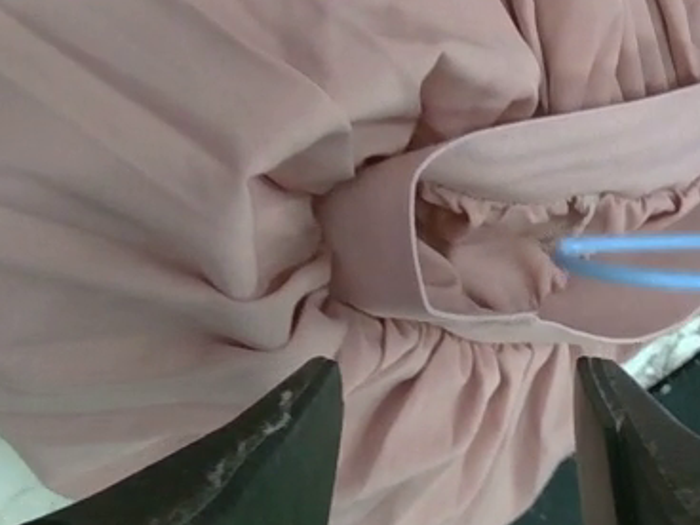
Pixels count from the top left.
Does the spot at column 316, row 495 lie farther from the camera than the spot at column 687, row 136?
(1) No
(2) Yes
1

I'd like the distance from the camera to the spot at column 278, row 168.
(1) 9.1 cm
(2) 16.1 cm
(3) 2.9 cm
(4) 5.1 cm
2

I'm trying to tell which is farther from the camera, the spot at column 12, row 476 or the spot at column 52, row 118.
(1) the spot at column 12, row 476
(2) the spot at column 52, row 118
1

